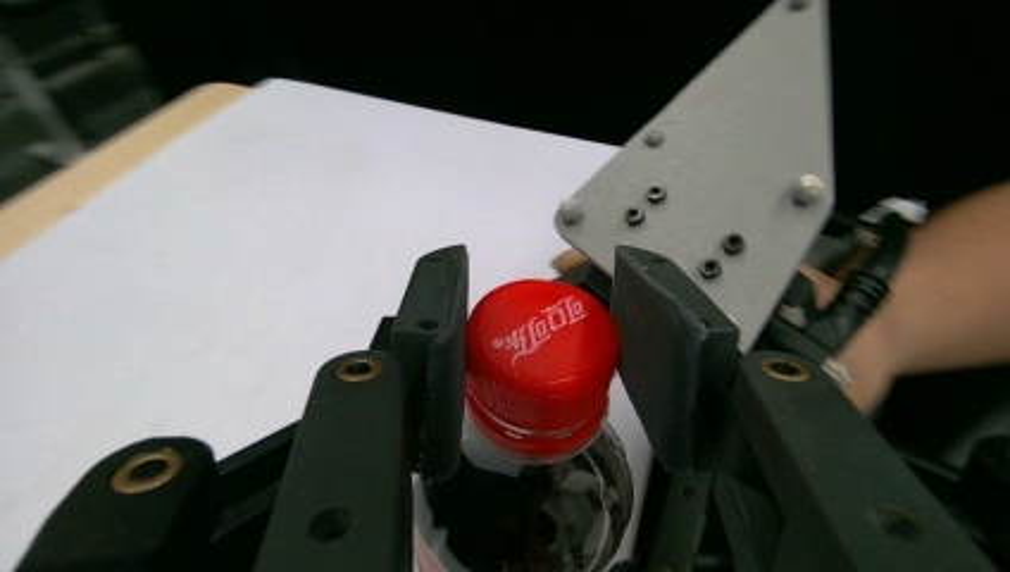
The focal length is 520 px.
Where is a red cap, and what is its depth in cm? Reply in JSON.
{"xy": [541, 332], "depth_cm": 9.6}
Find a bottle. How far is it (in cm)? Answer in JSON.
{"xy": [477, 530], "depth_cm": 10.3}
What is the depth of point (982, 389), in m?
0.340
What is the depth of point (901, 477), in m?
0.054
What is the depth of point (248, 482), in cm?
6.9
